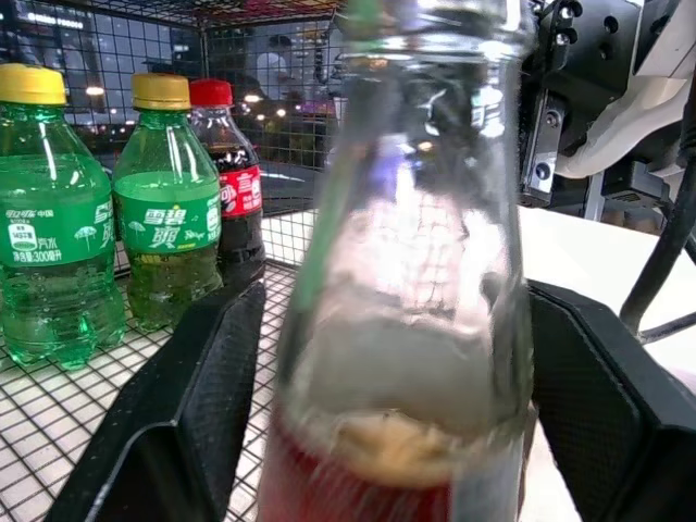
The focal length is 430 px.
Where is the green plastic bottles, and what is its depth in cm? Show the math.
Position in the image: (164, 208)
Opposite edges: (118, 206), (220, 190)
Apparent span = √((220 − 118)² + (206 − 190)²) = 103 px
True span ≈ 6.0 cm
Depth = focal length × true span ÷ apparent span = 430 × 6.0 ÷ 103 = 25.0 cm
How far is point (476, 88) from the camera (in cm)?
6.8
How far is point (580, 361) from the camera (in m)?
0.068
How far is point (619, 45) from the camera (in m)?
0.140
